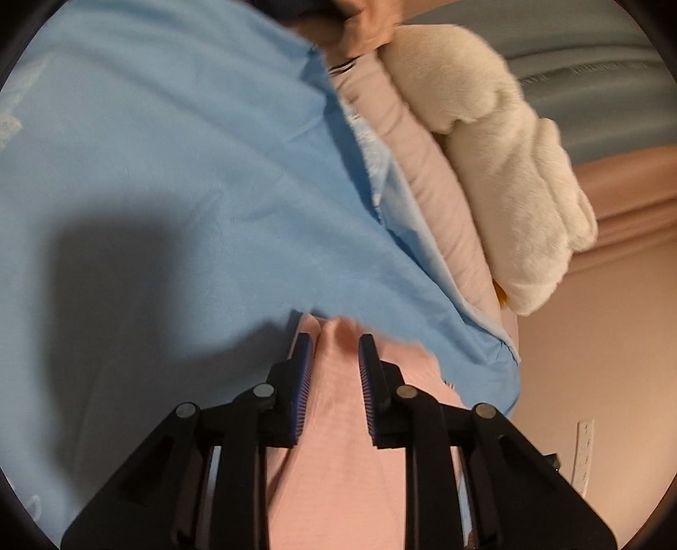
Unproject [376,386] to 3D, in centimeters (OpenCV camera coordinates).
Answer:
(1.3, 3.9, 8.6)

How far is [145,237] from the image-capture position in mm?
88

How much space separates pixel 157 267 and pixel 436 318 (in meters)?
0.254

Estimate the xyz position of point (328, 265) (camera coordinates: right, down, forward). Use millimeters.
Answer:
(-7, -8, 169)

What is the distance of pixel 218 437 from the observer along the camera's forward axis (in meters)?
0.064

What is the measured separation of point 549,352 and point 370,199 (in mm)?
1241

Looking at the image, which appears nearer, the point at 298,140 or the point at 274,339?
the point at 274,339

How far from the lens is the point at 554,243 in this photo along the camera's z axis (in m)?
0.248

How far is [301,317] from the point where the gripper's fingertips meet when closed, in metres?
0.029

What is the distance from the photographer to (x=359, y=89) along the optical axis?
185 millimetres

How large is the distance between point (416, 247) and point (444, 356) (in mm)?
155

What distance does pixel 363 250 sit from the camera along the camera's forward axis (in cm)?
19.1

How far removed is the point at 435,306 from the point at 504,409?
1.868 ft

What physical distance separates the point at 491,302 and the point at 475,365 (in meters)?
0.115

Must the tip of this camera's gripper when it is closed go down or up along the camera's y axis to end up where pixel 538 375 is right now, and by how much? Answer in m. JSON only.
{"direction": "down", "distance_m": 0.415}

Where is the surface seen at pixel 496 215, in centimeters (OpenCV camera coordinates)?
(19.0, -7.4, 26.4)

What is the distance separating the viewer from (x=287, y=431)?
0.066 meters

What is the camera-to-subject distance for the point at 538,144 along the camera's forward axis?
18.9 cm

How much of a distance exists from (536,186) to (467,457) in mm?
284

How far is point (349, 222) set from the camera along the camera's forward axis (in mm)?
184

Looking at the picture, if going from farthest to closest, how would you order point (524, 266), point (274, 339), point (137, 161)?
1. point (524, 266)
2. point (274, 339)
3. point (137, 161)

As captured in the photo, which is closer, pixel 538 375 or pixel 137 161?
pixel 137 161

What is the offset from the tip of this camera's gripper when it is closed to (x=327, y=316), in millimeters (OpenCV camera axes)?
(-7, -10, 33)

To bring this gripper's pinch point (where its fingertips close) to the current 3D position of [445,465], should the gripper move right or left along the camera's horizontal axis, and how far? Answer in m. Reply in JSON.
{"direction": "right", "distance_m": 0.027}

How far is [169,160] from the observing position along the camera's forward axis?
9.6cm

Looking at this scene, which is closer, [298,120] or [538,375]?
[298,120]

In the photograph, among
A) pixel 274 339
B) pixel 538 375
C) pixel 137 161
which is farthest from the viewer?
pixel 538 375
